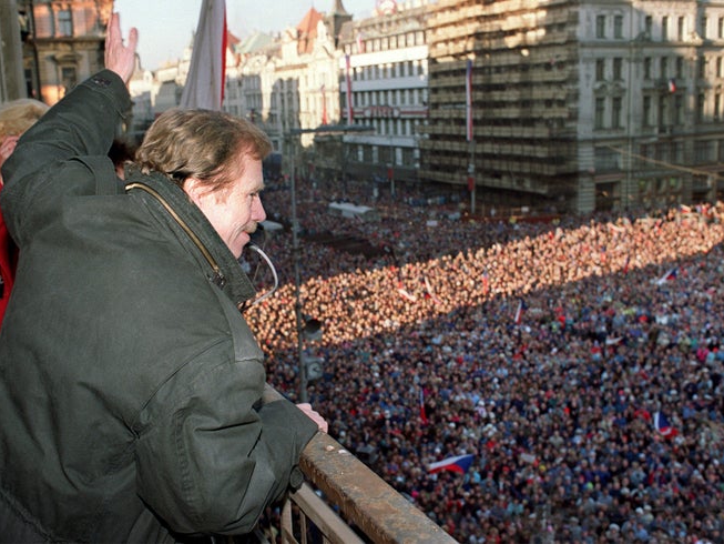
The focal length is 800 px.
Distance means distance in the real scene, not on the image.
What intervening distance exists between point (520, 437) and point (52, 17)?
30173 millimetres

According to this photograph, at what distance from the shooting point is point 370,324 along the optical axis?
2047 centimetres

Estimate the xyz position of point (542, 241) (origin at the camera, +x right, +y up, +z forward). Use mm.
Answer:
(7123, 1202, 31349)

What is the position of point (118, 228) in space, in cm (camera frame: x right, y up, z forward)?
(-49, 9, 159)

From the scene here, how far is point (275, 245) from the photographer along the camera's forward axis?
34.8m

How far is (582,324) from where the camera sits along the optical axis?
19.6 meters

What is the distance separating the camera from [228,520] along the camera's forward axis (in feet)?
4.85

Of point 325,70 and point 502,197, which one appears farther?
point 325,70

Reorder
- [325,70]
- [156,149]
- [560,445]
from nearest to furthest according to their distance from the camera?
[156,149] → [560,445] → [325,70]

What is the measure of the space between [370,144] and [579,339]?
174 ft

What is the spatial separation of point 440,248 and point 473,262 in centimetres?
539

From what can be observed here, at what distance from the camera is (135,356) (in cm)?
144

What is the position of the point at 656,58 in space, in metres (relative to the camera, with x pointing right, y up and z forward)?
(18.50, 13.39, 49.89)

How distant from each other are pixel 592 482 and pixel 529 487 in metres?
0.95

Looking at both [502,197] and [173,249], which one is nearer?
[173,249]

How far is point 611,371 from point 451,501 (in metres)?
6.22

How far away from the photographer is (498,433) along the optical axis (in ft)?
42.1

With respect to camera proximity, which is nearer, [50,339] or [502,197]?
[50,339]

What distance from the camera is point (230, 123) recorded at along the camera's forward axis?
1912 mm

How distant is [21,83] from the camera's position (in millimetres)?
12902

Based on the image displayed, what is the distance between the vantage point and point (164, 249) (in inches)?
62.7

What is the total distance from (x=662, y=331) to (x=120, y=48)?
17.5 metres

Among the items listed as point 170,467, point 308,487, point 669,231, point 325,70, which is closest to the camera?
point 170,467
